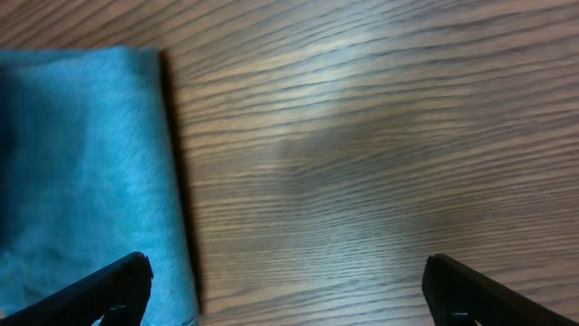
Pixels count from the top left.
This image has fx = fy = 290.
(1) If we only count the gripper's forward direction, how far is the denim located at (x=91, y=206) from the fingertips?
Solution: Close to 12.1 centimetres.
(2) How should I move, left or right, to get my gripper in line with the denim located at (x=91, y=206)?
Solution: For the denim located at (x=91, y=206), it's left.
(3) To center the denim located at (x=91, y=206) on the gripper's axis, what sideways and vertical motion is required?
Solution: You'd move 15.4 centimetres left and 5.6 centimetres down.
